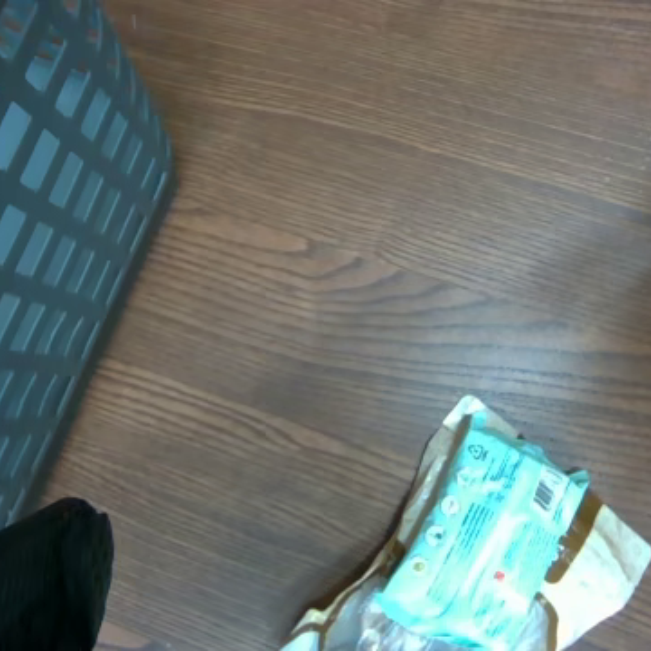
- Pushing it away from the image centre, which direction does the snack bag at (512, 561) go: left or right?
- right
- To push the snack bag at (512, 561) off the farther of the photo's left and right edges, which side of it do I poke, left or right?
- right
